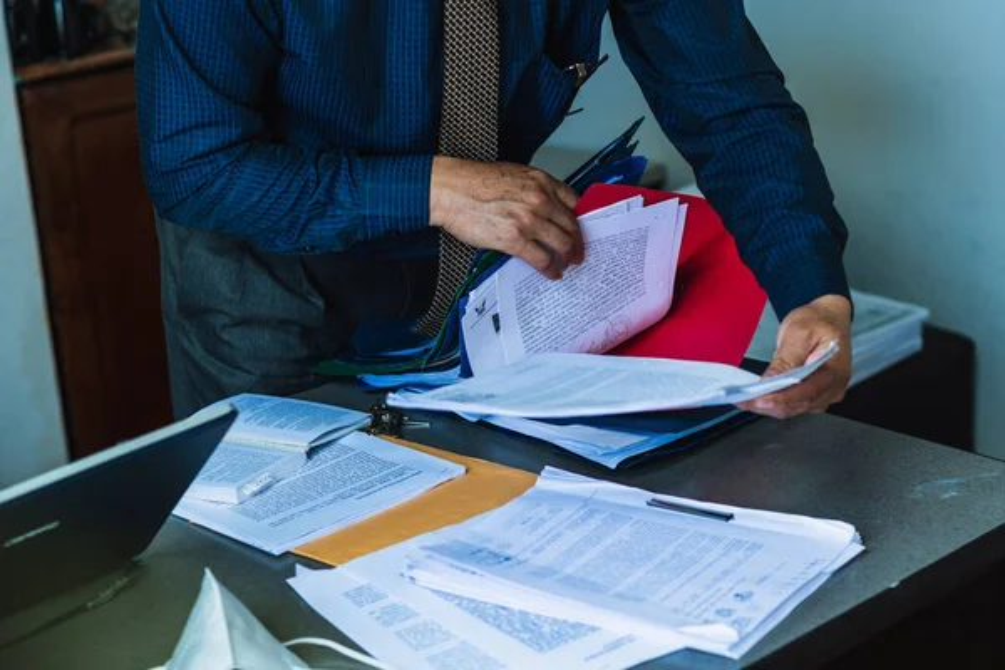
Q: Compute the depth of the red folder at column 697, row 287 in camera coordinates. Round it. Tell me briefly.
A: About 1.9 meters from the camera.
Q: Longest side of the document with printed paragraph at column 639, row 563 — how long? Round it. Tell me briefly.
A: About 0.3 meters, I think.
